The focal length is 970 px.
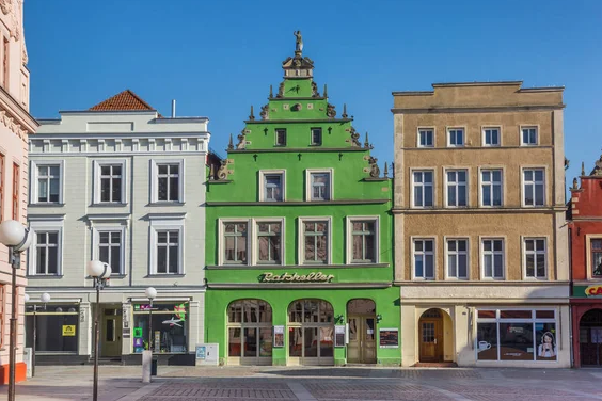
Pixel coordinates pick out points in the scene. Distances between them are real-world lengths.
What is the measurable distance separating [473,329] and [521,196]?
20.4ft

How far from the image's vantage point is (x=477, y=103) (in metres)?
43.3

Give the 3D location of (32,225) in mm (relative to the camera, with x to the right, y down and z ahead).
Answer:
(-12178, 1138, 44067)

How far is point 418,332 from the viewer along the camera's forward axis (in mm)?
43590

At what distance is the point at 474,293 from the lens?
4264cm

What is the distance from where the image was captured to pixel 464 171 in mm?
43243

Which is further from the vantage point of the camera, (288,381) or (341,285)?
(341,285)

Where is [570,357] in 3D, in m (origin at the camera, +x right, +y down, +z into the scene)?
(11.69, 6.83, 41.99)

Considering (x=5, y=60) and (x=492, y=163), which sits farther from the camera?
(x=492, y=163)

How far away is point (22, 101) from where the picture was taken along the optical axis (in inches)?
1182

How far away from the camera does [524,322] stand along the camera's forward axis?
42441 millimetres

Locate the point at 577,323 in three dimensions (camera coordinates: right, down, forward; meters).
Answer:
(12.06, 5.37, 42.15)

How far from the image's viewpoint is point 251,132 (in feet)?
145

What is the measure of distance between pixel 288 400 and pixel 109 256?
71.0 feet

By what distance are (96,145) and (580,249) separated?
22116 millimetres

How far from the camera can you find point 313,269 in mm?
43244

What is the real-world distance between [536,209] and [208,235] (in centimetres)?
1462

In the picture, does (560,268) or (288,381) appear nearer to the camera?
(288,381)

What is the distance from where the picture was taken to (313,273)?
43.1m

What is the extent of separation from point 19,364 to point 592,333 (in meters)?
25.0

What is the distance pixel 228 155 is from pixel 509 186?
12669mm
